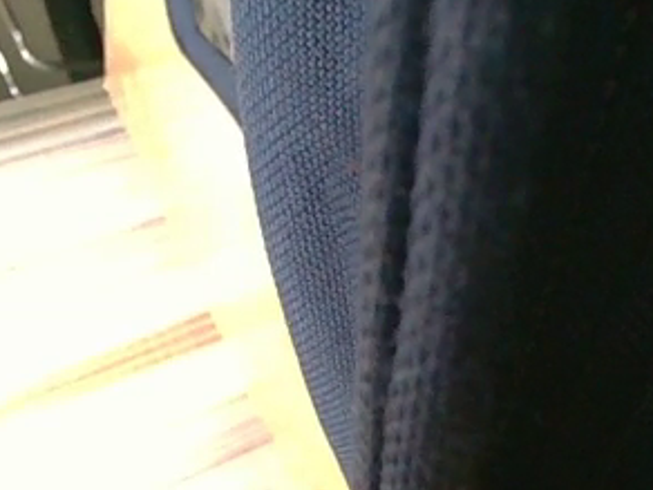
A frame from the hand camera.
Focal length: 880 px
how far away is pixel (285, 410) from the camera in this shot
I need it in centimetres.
67.8

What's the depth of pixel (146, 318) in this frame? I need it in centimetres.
82.1

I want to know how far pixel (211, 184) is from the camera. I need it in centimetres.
64.4

